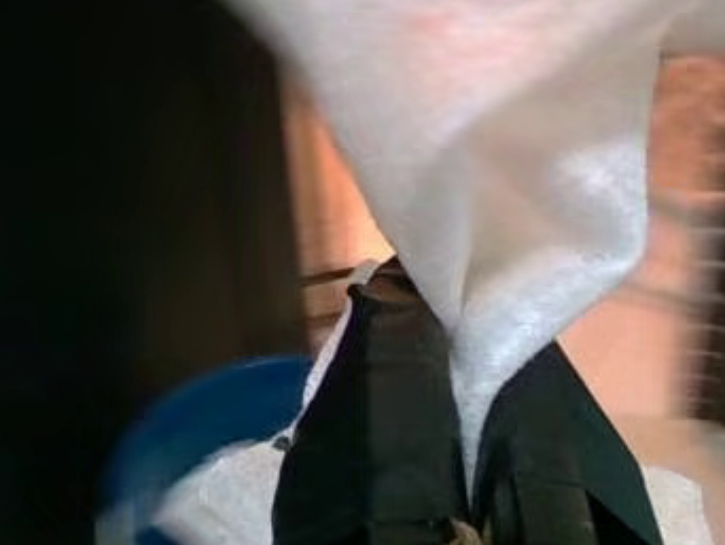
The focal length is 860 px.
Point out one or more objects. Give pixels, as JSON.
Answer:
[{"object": "tissue", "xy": [537, 75]}]

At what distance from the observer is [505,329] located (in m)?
0.073

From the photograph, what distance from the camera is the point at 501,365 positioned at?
73 mm

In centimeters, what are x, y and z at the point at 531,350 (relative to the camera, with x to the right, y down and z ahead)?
(1.4, 0.6, 7.4)

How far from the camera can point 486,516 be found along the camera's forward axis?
2.73 inches

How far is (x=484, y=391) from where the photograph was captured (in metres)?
0.073

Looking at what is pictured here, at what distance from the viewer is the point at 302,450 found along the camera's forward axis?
73 millimetres

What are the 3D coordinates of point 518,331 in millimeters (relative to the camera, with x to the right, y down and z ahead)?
(13, 5, 73)

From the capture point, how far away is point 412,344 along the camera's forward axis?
7.4 centimetres

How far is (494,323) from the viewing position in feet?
0.241

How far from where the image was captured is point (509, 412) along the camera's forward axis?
0.072 metres
